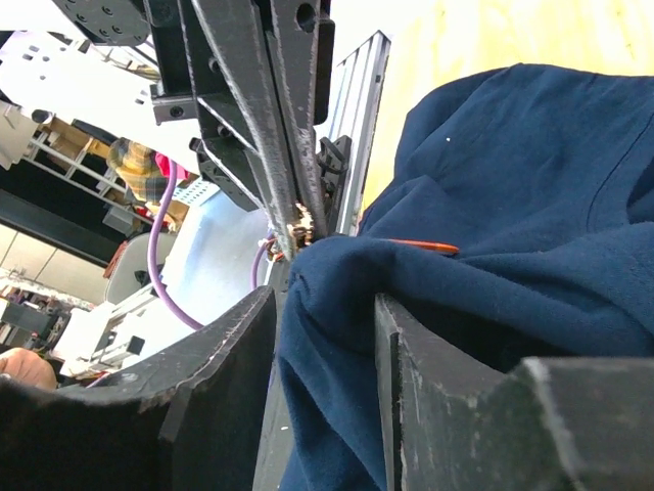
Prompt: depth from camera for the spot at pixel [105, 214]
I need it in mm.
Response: 4339mm.

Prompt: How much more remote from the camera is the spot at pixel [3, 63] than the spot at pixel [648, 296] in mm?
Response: 249mm.

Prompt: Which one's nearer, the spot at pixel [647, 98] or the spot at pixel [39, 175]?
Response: The spot at pixel [647, 98].

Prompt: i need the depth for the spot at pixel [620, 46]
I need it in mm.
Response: 284mm.

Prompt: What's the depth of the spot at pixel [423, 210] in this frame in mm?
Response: 298mm.

